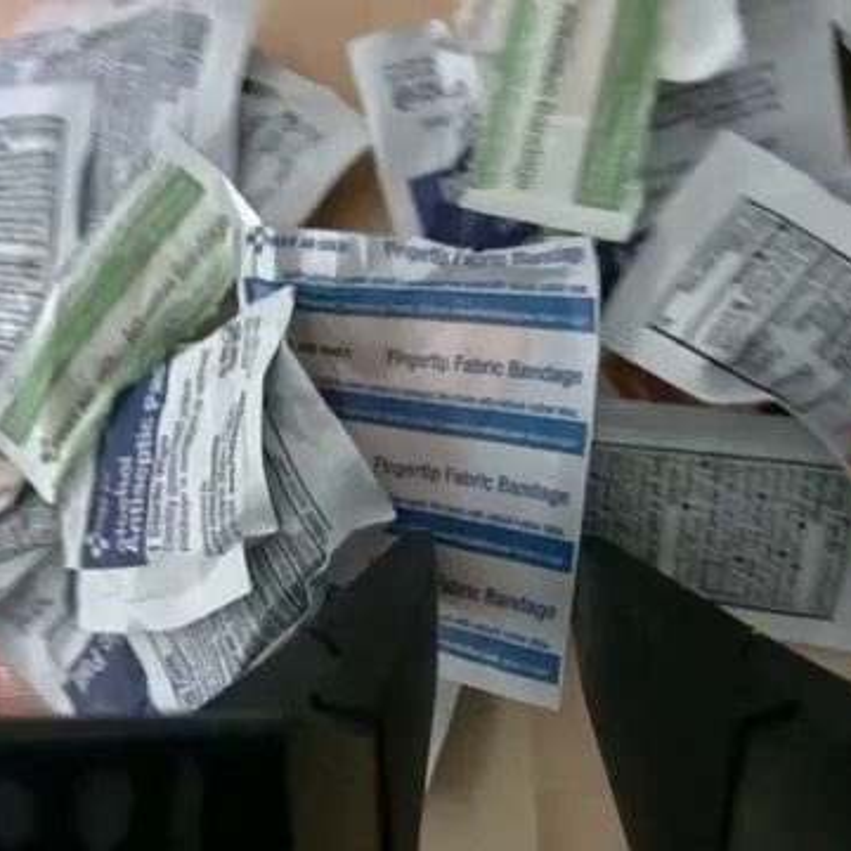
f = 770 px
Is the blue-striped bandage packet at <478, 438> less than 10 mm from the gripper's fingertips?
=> No.
